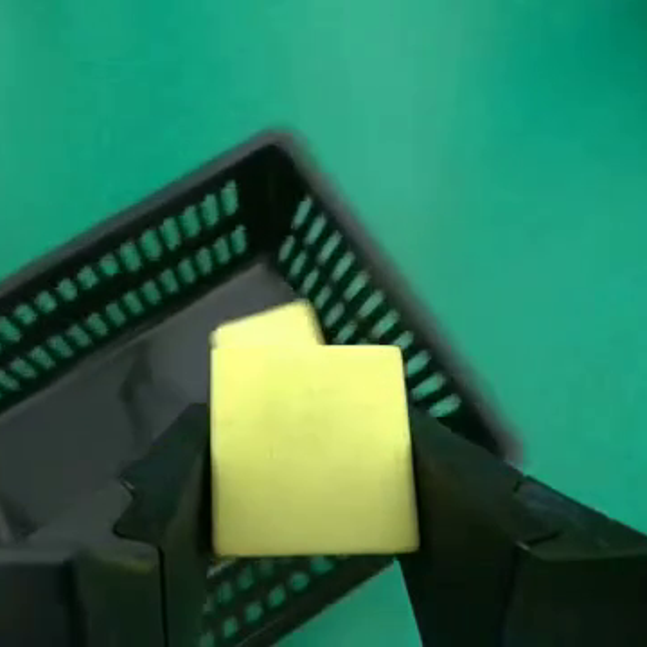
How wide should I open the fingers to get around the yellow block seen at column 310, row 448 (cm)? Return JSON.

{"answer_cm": 3.0}

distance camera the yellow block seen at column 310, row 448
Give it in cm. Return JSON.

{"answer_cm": 8.5}

